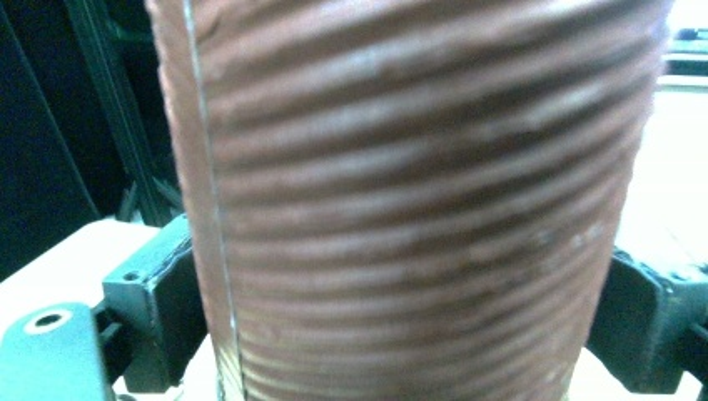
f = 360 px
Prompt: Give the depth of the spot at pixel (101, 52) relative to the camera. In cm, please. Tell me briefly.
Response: Around 110.0 centimeters.

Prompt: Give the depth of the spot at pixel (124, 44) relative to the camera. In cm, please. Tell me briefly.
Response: Maybe 113.1 centimeters.

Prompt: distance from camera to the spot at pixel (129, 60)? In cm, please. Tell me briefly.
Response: 115.9 centimeters.

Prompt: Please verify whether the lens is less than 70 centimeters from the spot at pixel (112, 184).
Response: No.

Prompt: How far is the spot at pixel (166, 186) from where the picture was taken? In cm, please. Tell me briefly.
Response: Roughly 139.6 centimeters from the viewpoint.

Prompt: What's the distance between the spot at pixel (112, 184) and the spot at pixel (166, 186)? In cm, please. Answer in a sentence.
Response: That's roughly 17.4 centimeters.

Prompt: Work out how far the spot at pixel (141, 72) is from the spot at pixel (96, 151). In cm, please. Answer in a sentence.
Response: They're about 30.6 centimeters apart.

